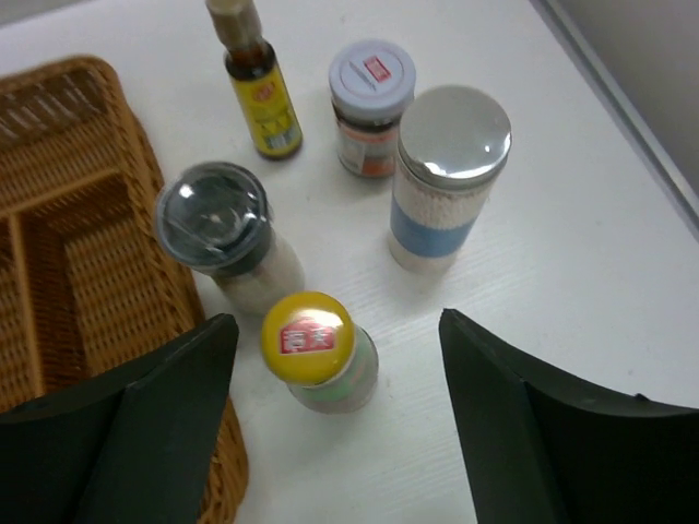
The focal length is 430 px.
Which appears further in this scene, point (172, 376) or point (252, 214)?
point (252, 214)

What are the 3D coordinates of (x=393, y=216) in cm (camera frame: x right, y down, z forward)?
(2.9, -3.3, 29.1)

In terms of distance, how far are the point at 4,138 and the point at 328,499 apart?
1.373ft

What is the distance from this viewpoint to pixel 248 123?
1.135ft

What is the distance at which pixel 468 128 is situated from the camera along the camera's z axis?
0.711ft

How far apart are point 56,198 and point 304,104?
0.735 ft

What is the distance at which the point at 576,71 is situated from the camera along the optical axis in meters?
0.41

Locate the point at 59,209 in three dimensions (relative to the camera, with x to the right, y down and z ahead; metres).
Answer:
(-0.230, -0.045, 0.335)

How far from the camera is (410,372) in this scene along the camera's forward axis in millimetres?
325

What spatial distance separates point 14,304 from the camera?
0.35 m

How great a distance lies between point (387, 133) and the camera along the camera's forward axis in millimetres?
317

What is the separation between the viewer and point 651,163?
1.275 ft

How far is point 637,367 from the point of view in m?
0.32

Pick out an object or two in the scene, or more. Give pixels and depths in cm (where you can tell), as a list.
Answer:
- wicker tray (66,218): 34.7 cm
- yellow-capped jar (309,338)
- table (568,328): 33.1 cm

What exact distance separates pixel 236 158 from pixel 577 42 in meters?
0.37

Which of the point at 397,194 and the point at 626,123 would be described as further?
the point at 626,123

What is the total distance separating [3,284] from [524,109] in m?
0.48

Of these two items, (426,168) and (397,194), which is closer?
(426,168)
